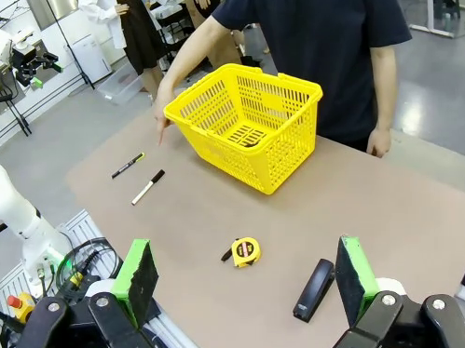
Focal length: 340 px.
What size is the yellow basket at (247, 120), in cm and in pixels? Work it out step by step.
Actual size ≈ 36.8 cm
Opposite edges: (193, 86), (312, 150)
Size in pixels = √((312 − 193)² + (150 − 86)²) = 135 px
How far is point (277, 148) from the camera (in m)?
0.716
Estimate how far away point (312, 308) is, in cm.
53.7
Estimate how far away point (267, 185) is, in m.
0.767
